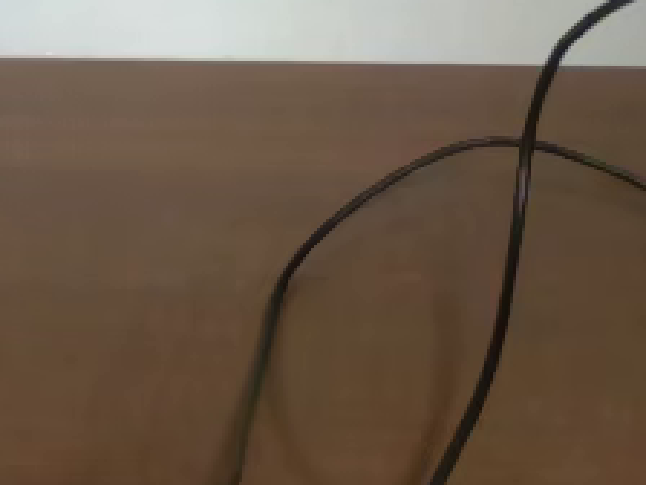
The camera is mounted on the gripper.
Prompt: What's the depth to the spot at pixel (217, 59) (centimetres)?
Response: About 63.3cm.

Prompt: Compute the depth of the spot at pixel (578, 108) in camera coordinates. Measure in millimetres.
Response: About 549mm.

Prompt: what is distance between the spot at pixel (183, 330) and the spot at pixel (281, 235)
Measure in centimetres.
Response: About 7.7cm.

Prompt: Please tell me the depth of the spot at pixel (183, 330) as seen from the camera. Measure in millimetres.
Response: About 398mm.

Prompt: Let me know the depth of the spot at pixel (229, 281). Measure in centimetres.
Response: About 42.6cm.

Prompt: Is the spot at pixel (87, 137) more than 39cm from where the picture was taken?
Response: Yes.

